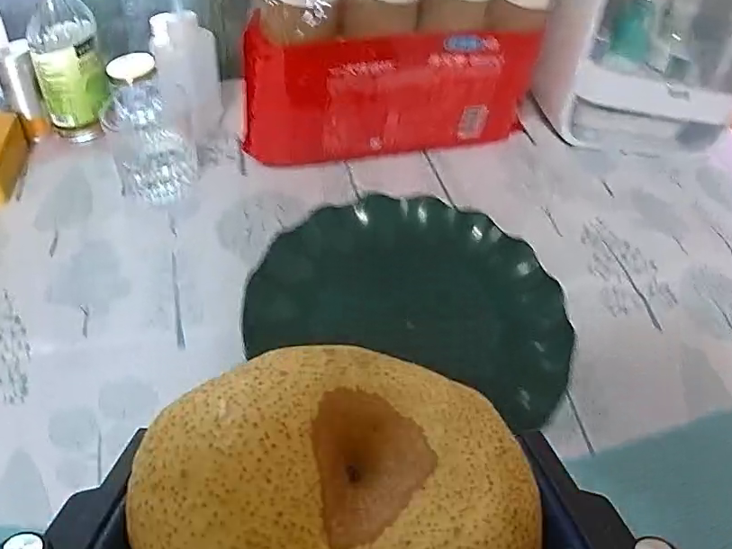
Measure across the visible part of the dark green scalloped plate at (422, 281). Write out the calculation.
Actual size: about 24.0 cm
Edges: (264, 256), (573, 341)
Size in the image = sqrt((573 - 264)^2 + (341 - 256)^2) = 320 px
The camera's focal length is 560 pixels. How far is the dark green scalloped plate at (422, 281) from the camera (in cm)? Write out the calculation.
Depth = focal length * actual size / size in the image = 560 * 24.0 / 320 = 42.0 cm
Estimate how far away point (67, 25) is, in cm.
45.7
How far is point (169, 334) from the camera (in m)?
0.400
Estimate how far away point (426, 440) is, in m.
0.084
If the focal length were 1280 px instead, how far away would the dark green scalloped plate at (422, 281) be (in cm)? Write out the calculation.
Depth = focal length * actual size / size in the image = 1280 * 24.0 / 320 = 96.0 cm
